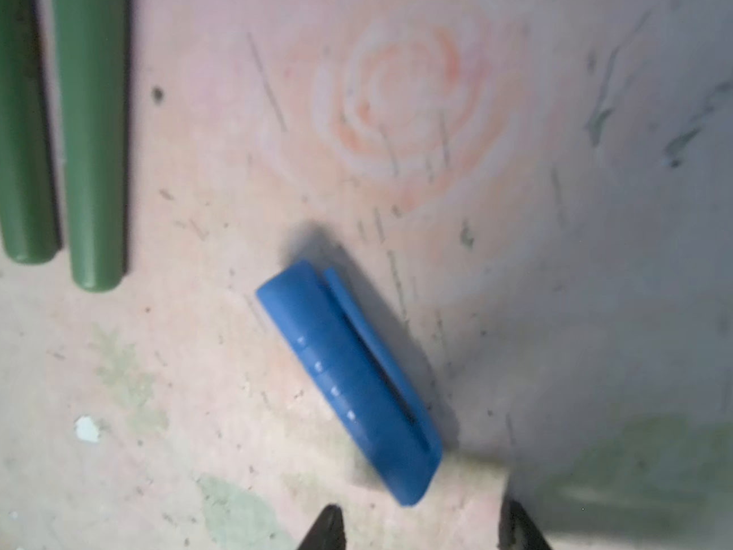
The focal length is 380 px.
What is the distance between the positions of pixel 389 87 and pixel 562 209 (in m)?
0.040

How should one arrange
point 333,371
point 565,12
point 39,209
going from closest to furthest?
point 565,12 < point 333,371 < point 39,209

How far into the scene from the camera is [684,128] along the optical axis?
5.9 cm

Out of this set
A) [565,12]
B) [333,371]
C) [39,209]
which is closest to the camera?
[565,12]

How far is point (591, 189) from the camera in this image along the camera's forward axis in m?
0.066

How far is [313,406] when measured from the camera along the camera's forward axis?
0.102 m

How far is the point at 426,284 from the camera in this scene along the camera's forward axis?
82 mm

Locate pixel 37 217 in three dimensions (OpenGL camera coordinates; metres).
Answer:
(-0.083, 0.013, -0.112)

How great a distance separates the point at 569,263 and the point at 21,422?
186 millimetres

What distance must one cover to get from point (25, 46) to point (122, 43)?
0.026 m

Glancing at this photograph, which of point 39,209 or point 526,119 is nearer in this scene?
point 526,119

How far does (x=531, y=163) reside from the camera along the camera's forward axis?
0.069 meters

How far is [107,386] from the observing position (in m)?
0.129

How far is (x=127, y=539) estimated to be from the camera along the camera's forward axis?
0.149 meters

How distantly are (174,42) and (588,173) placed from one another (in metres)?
0.088

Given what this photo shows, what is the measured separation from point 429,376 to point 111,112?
89mm

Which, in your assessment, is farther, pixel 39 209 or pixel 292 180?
pixel 39 209

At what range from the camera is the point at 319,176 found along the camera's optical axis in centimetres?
8.5

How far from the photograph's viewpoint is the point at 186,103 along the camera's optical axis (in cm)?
9.3

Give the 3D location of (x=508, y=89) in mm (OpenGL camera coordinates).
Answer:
(26, 31, -68)

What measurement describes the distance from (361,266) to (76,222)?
2.76 inches

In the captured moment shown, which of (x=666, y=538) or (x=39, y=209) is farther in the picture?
(x=39, y=209)

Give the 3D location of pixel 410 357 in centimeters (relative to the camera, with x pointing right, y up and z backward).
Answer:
(1.1, -1.8, -8.8)
